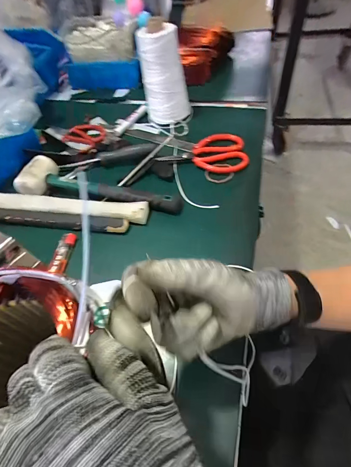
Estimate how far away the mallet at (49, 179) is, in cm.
45.6
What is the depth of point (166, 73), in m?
0.48
